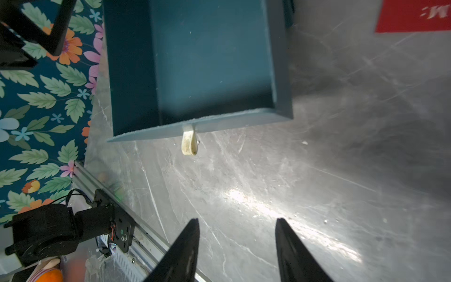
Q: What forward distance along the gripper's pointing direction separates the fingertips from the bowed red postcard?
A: 4.8 inches along the approach axis.
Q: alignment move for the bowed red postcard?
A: Roughly 6.8 inches to the right and 4.7 inches up.
